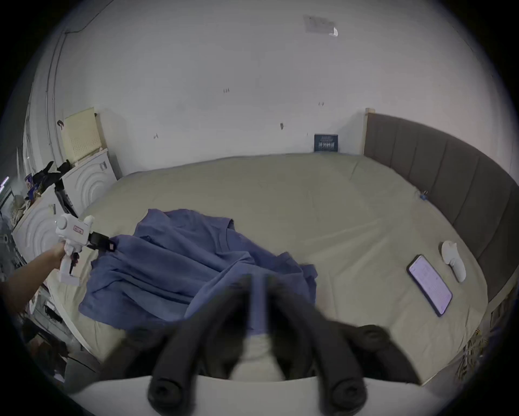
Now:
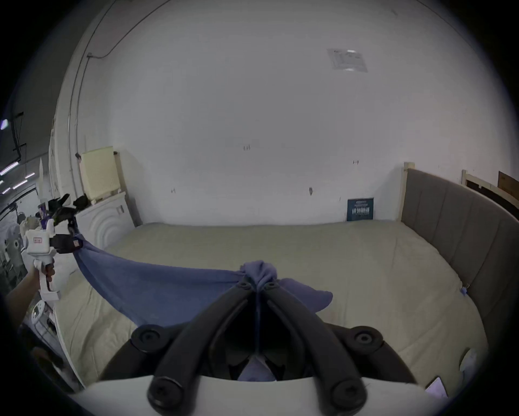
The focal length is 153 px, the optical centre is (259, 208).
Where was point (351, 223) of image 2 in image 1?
[318, 154]
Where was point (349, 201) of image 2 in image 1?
[315, 135]
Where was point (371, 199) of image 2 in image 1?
[336, 136]
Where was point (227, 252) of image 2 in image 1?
[210, 173]
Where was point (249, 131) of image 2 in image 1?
[228, 77]
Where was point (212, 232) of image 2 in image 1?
[195, 165]
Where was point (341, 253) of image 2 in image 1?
[308, 167]
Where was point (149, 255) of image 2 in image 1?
[138, 190]
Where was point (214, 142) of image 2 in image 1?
[196, 87]
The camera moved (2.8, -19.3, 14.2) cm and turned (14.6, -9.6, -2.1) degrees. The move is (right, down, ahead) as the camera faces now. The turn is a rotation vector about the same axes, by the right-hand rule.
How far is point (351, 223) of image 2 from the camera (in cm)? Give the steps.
Same point in image 1: (318, 154)
Lens distortion: too large to triangulate
Depth ≈ 76.0 cm
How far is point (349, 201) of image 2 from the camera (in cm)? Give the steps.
Same point in image 1: (315, 135)
Lens distortion: too large to triangulate
Depth ≈ 80.2 cm
